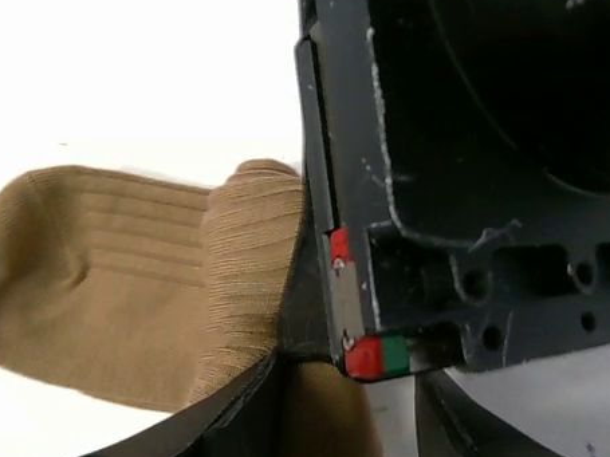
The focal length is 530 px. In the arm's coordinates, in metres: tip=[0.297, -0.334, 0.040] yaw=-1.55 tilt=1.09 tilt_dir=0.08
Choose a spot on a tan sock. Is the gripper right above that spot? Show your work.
Tan sock: pixel (121, 288)
Going straight down, the gripper lands at: (347, 368)
Offset right in the image ≈ -0.084 m
Offset up in the image ≈ 0.030 m
Image right, in the arm's axes = (cos(yaw), sin(yaw)) = (cos(-1.55), sin(-1.55)) = (0.021, -1.000)
Image up, in the arm's axes = (-sin(yaw), cos(yaw)) = (1.000, 0.021)
Move = offset right × image right + offset up × image up = -0.084 × (0.021, -1.000) + 0.030 × (1.000, 0.021) = (0.028, 0.085) m
Target = tip + move = (0.297, -0.334) + (0.028, 0.085) = (0.325, -0.249) m
Distance to move = √(0.028² + 0.085²) = 0.089 m
Lined up (within 0.02 m)? 0.089 ≥ 0.02, so no
